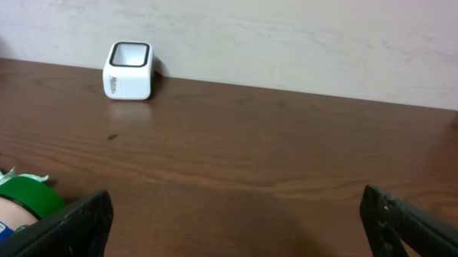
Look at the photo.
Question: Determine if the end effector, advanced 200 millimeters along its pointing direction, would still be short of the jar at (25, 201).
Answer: No.

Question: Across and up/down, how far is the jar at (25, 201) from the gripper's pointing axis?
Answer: Left by 0.17 meters, down by 0.08 meters.

